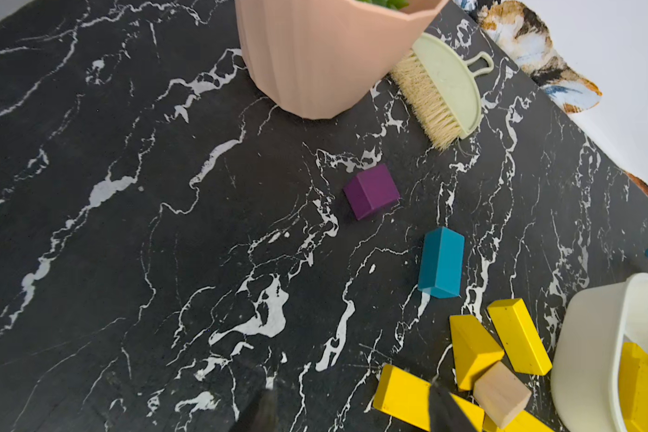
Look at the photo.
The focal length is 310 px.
In a per-half count of items, which half's total, right or left, does the yellow block seen at (514,324) add to?
[A] right
[B] left
[A]
After spinning the image half a turn, is the yellow block seen at (514,324) on the left-hand side?
[A] yes
[B] no
[A]
